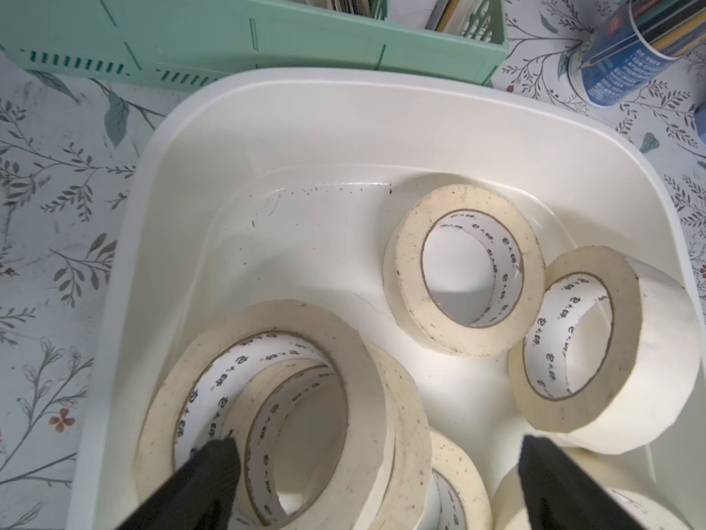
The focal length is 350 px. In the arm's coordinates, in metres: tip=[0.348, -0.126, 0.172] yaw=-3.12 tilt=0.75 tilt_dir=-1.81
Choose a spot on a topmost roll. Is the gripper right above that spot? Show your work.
Topmost roll: pixel (369, 394)
Where the gripper would land: (342, 418)
Error right in the image ~ 0.012 m
Error up in the image ~ 0.009 m
Image right, in the arm's axes = (cos(yaw), sin(yaw)) = (cos(-3.12), sin(-3.12)) = (-1.000, -0.022)
Image up, in the arm's axes = (-sin(yaw), cos(yaw)) = (0.022, -1.000)
Move = error right * image right + error up * image up = 0.012 * (-1.000, -0.022) + 0.009 * (0.022, -1.000) = (-0.012, -0.009) m
New position = tip + move = (0.348, -0.126) + (-0.012, -0.009) = (0.336, -0.135) m
Distance to move = sqrt((-0.012)**2 + (-0.009)**2) = 0.015 m
Lined up (within 0.02 m)? 0.015 < 0.02, so yes
